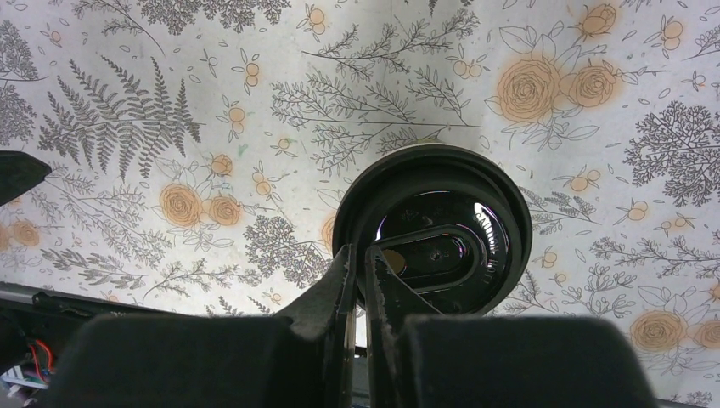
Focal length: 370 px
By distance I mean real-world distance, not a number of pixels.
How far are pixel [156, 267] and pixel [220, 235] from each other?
It's about 7.9 cm.
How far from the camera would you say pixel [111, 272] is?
35.4 cm, roughly.
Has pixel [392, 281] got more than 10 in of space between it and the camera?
No.
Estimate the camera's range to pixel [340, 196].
Maybe 29.4 cm.
